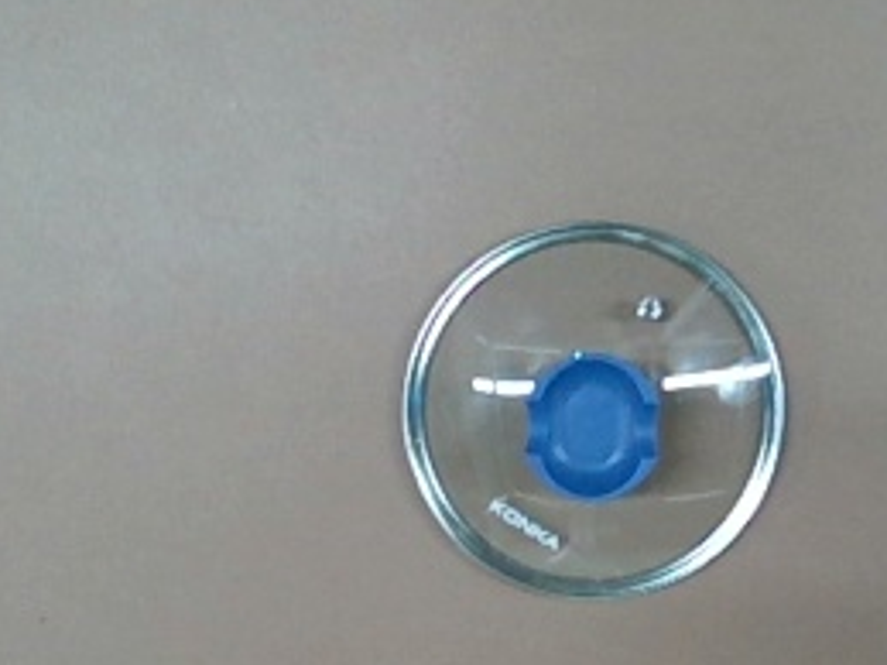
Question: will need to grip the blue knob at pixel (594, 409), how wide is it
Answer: 5.1 cm

